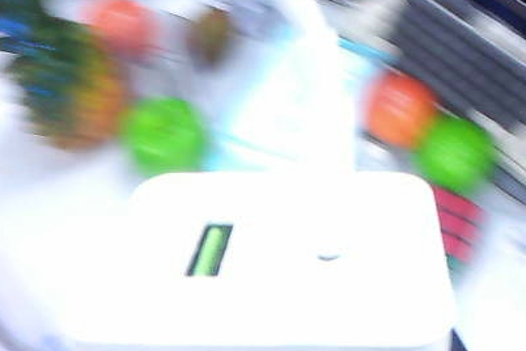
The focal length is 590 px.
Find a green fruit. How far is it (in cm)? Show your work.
Location: (455, 156)
Opposite edges: (425, 136), (489, 175)
Size in the image = sqrt((489 - 425)^2 + (175 - 136)^2) = 75 px
Real size ≈ 7.0 cm
Distance = focal length * real size / size in the image = 590 * 7.0 / 75 = 55.1 cm
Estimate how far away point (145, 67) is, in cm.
63.4
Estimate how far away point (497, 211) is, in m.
0.60
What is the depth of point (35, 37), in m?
0.50
